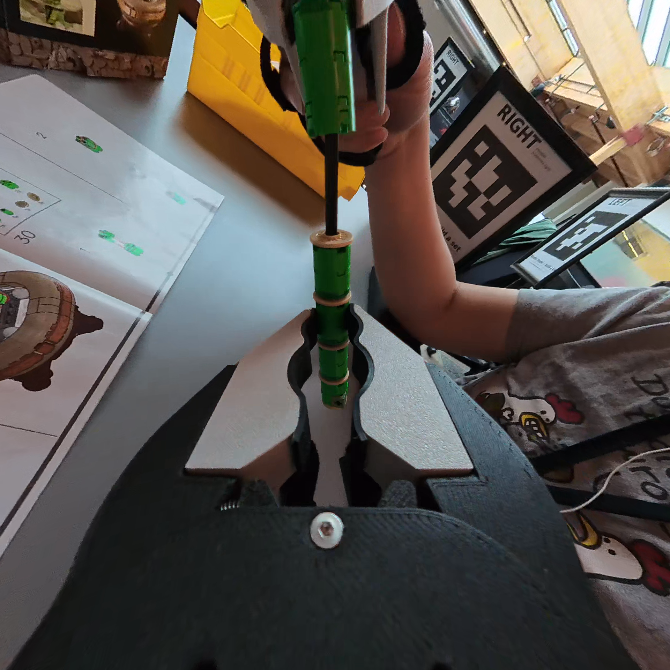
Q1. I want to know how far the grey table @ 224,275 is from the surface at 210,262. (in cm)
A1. Looks like 1.8 cm.

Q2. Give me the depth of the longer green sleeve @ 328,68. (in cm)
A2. I'd say 7.5 cm.

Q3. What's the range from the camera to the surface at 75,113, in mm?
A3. Around 260 mm.

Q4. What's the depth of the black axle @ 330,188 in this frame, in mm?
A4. It's 96 mm away.

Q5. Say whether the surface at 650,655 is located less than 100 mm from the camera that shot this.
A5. no

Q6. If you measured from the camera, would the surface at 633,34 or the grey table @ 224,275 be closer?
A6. The grey table @ 224,275.

